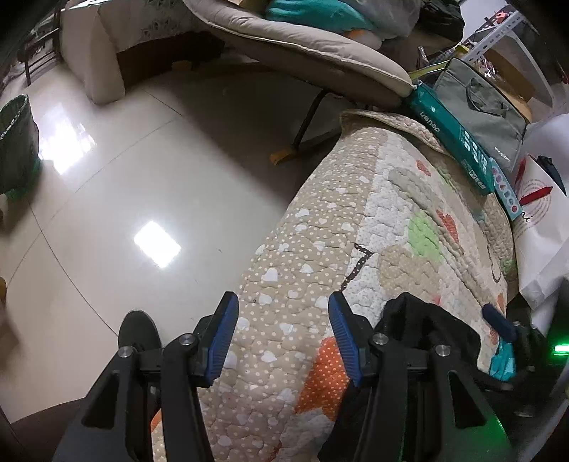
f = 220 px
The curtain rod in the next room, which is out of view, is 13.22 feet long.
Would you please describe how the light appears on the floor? Bright patches of light reflect off the glossy floor.
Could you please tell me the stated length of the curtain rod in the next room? 13.22 feet
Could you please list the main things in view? Gripper fingers, tiled floor, patterned fabric, cushioned seat, dark cloth, long box, bags
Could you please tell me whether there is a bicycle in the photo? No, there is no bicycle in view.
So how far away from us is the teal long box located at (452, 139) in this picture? about 354 mm
